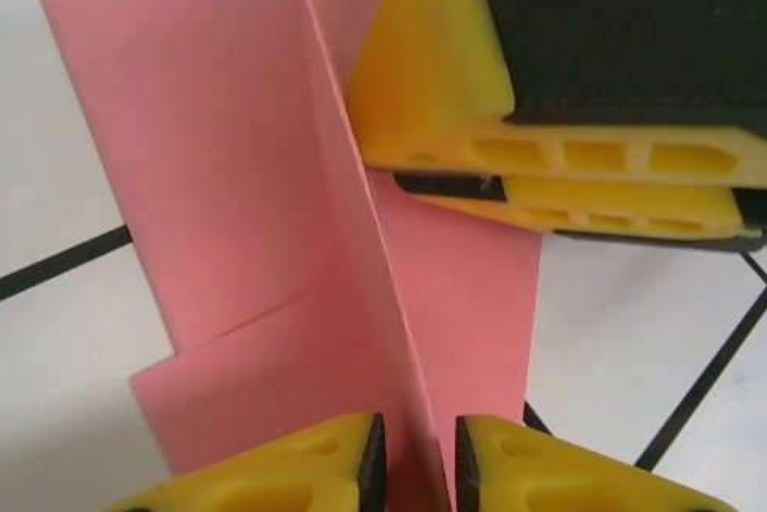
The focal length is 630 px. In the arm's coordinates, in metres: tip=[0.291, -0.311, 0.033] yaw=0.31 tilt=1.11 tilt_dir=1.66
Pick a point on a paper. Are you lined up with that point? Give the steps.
Paper: at (317, 294)
Going straight down, the gripper lands at: (416, 446)
Gap right in the image ≈ -0.011 m
Gap up in the image ≈ 0.033 m
Image right, in the arm's axes = (cos(yaw), sin(yaw)) = (cos(0.31), sin(0.31)) = (0.952, 0.305)
Image up, in the arm's axes = (-sin(yaw), cos(yaw)) = (-0.305, 0.952)
Move = gap right × image right + gap up × image up = -0.011 × (0.952, 0.305) + 0.033 × (-0.305, 0.952) = (-0.021, 0.028) m
Target = tip + move = (0.291, -0.311) + (-0.021, 0.028) = (0.270, -0.283) m
Length of the move = √((-0.021)² + 0.028²) = 0.035 m
Lined up (within 0.02 m)? 0.035 ≥ 0.02, so no
